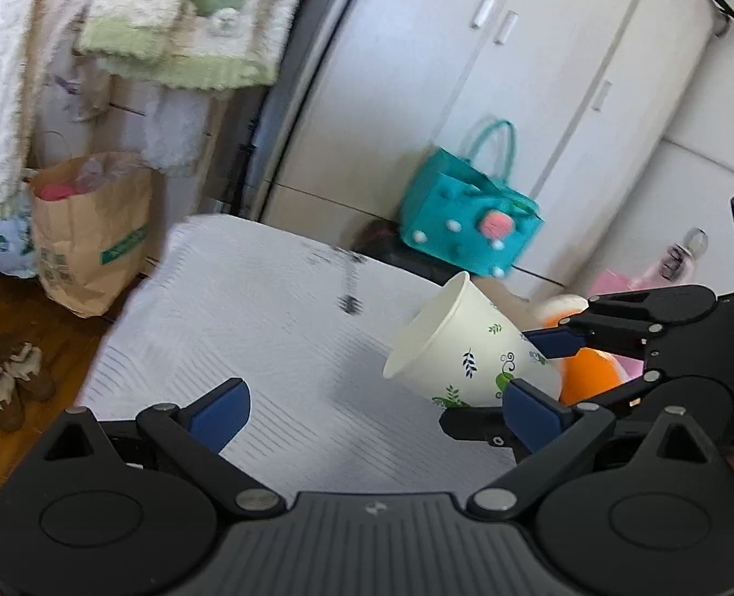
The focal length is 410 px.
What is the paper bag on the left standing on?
The paper bag is standing on the wooden floor.

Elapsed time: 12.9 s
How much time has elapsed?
12.9 s

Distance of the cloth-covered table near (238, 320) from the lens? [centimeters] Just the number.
26.8

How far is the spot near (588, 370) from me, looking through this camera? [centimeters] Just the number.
32.9

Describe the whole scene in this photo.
Black robot grippers with blue pads are in the foreground, and one on the right holds a tilted, leaf-patterned cup above a surface covered with white cloth. Behind it are pale cupboards and a teal bag with pompoms. On the left, a paper bag and a pair of shoes are on a wooden floor, with fluffy fabric hanging above.

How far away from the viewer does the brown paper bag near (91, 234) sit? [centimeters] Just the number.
71.2

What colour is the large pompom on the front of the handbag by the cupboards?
Coral pink

